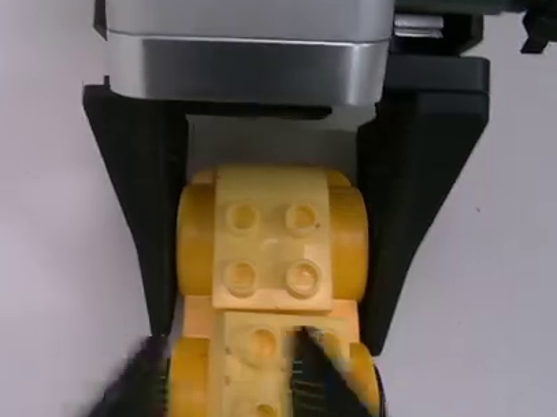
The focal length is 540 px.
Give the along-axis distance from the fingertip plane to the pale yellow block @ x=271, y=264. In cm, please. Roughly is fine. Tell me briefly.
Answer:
5 cm or so.
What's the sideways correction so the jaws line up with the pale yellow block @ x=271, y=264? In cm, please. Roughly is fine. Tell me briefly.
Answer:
Should be 1 cm to the right.
